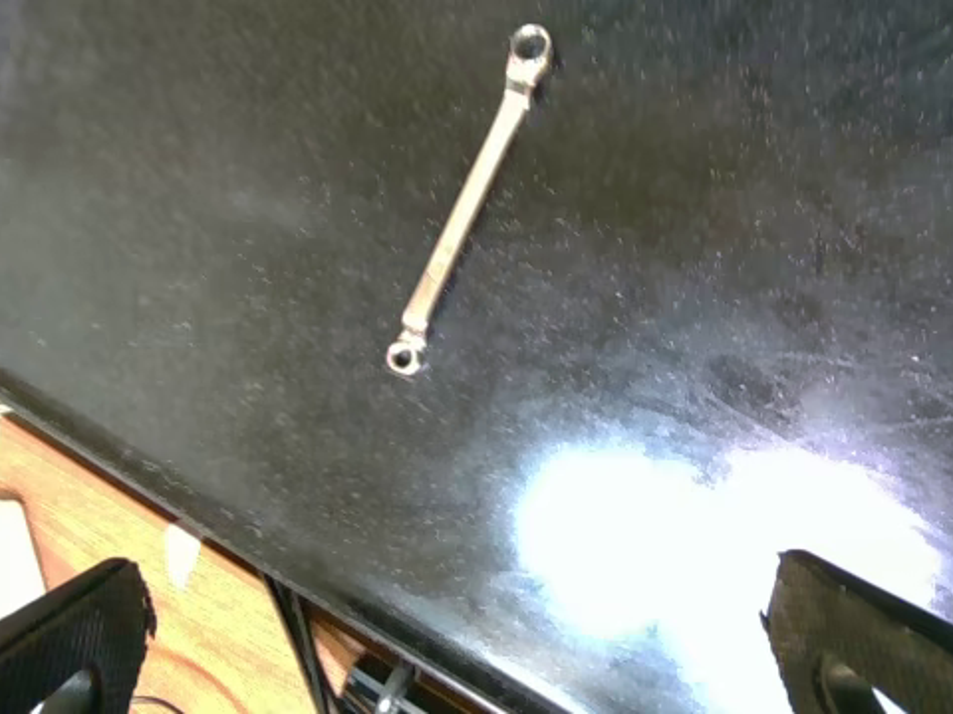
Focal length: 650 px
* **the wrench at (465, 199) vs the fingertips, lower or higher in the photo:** higher
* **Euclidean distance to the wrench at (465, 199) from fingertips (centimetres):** 29.0
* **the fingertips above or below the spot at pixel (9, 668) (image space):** above
